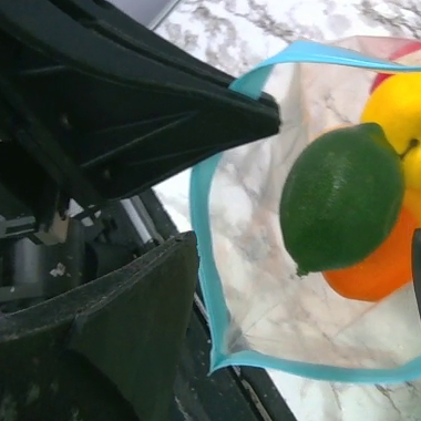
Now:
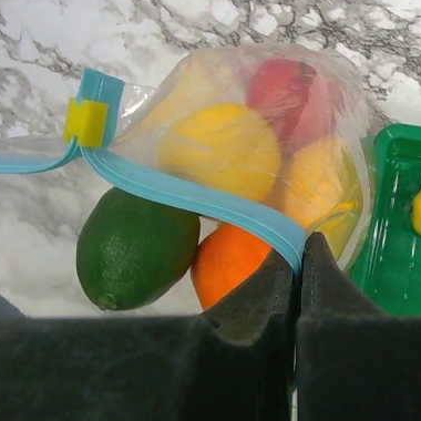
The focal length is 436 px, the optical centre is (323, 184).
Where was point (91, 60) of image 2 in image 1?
[291, 20]
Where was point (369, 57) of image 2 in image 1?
out of view
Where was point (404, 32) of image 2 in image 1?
out of view
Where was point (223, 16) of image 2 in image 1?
out of view
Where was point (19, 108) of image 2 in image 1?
[222, 53]
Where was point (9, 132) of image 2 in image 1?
hidden
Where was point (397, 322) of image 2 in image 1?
on the gripper
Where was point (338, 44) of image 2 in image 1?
out of view
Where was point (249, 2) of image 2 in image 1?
out of view
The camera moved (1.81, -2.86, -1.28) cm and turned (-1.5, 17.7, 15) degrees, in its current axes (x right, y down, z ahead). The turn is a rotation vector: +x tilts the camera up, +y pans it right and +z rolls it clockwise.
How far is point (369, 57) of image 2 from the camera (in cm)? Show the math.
In image 1: out of view, so can't triangulate
Depth by eye ≈ 39.8 cm
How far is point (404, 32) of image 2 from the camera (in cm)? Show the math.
In image 1: out of view, so can't triangulate
Depth by eye ≈ 39.6 cm
